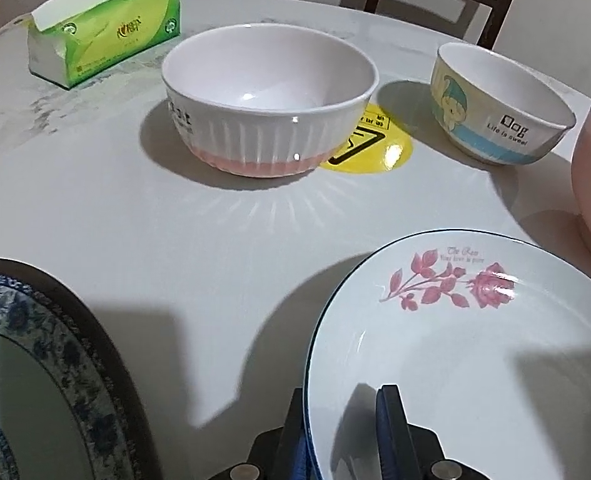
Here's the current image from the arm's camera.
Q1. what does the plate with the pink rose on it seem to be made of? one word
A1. ceramic

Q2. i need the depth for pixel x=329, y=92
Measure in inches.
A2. Pixel x=329, y=92 sits about 9.2 inches away.

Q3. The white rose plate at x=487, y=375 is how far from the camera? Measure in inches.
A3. Maybe 5.4 inches.

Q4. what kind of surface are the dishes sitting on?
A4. they're on a smooth, white tabletop.

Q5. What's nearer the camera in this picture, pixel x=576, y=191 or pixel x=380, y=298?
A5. Pixel x=380, y=298 is in front.

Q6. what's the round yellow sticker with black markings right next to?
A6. the ribbed white bowl

